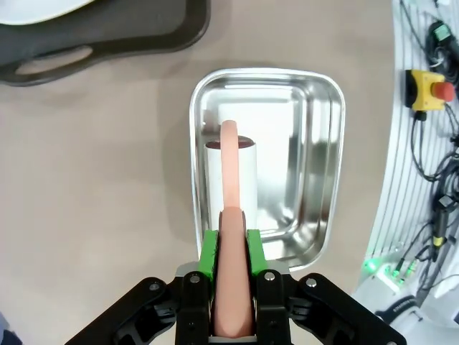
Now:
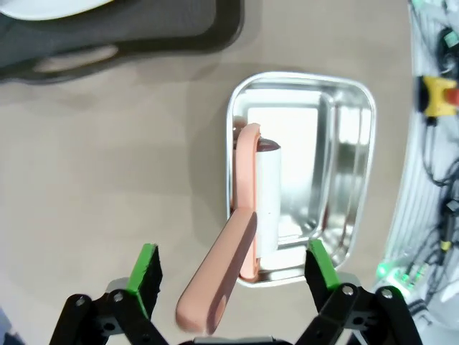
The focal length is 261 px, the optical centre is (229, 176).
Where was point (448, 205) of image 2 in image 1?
[440, 200]
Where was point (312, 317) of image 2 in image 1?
hidden
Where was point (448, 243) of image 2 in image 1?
[441, 239]
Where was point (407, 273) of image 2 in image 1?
[398, 269]
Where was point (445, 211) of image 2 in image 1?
[436, 207]
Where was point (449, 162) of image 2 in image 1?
[440, 157]
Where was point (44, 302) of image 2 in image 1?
[33, 294]
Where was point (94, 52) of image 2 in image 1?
[71, 54]
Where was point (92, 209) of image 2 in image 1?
[73, 203]
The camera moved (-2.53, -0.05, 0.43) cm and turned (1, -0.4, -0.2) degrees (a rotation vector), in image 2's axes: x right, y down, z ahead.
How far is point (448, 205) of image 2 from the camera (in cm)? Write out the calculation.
Same point in image 1: (440, 200)
Lens distortion: too large to triangulate
Estimated depth: about 50.6 cm
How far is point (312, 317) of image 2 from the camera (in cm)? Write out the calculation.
Same point in image 1: hidden, so can't triangulate
Estimated depth: about 34.5 cm
